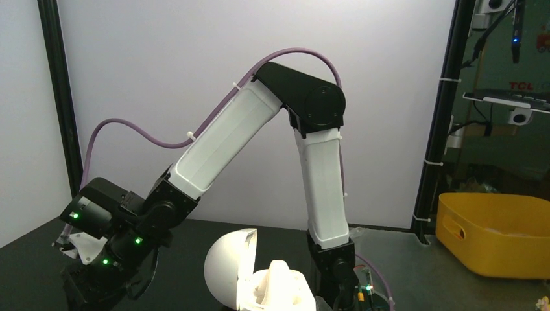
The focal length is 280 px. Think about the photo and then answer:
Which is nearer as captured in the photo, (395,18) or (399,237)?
(395,18)

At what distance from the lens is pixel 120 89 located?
79.4 cm

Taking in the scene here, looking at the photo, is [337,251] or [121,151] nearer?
[337,251]

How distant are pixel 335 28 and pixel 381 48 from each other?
0.400ft

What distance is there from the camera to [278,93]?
1.143ft

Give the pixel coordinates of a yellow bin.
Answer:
[496, 233]

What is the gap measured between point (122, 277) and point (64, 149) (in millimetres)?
635

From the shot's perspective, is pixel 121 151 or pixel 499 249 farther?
pixel 121 151

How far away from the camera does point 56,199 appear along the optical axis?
0.821 m

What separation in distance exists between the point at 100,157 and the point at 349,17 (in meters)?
0.814

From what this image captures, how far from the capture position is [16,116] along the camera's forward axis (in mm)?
685

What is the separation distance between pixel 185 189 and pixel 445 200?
69.1cm

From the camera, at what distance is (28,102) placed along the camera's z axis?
2.330 ft

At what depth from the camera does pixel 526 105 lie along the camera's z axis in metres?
0.549

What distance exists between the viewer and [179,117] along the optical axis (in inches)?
31.39

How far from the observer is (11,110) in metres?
0.671

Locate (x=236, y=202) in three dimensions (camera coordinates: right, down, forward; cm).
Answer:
(-12.3, 13.4, 84.7)

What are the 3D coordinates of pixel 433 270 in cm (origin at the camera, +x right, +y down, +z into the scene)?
(35.6, 25.7, 63.7)
